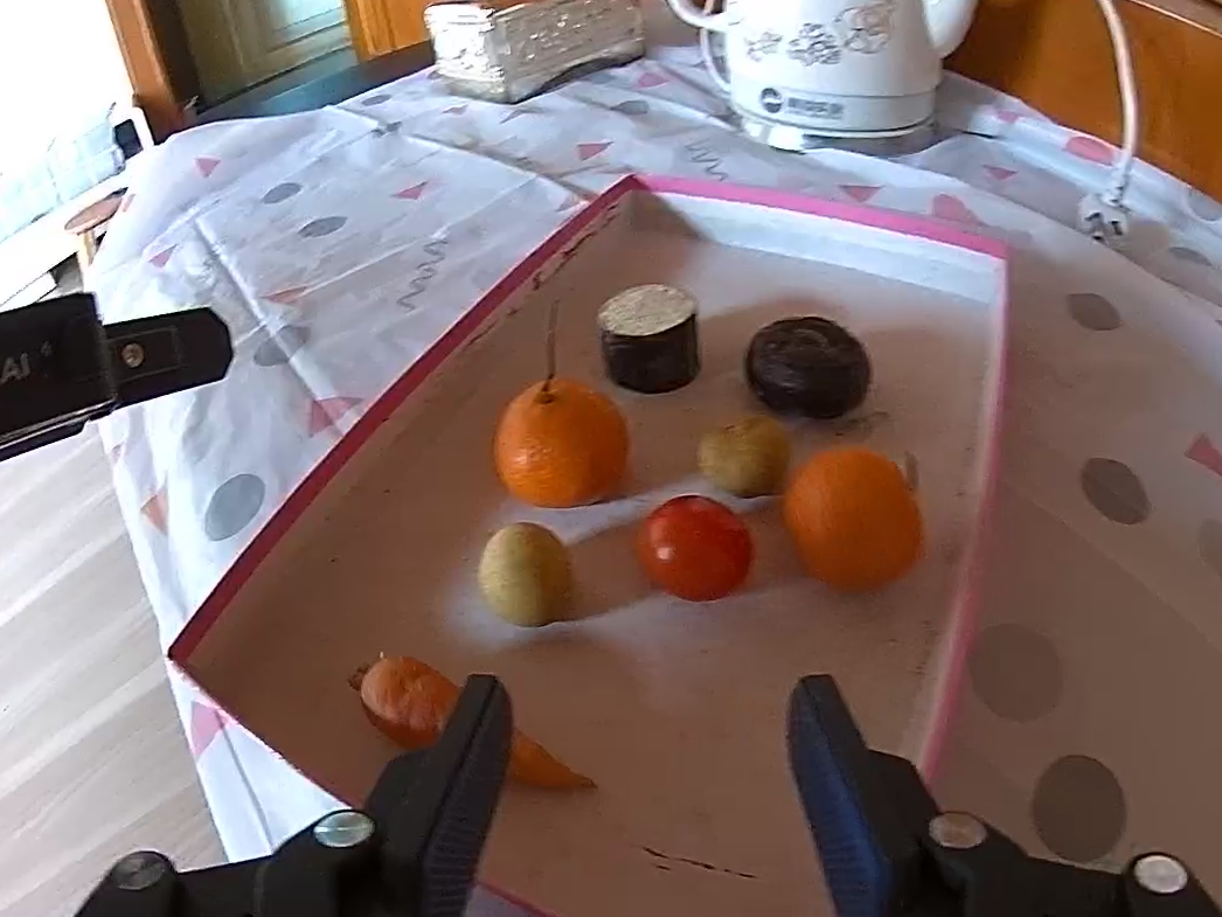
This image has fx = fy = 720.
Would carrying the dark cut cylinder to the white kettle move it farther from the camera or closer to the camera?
farther
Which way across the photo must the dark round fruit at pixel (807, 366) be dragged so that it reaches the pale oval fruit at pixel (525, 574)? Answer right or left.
left
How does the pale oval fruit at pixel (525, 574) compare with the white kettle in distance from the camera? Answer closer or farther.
closer
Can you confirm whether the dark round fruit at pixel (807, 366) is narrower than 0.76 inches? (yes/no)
no
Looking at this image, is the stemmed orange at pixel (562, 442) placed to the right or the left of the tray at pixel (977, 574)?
left
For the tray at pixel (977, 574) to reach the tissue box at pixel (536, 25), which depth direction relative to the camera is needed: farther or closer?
farther
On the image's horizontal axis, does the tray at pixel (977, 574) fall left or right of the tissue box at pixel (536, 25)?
right
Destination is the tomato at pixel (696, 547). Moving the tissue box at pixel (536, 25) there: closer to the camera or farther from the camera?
closer
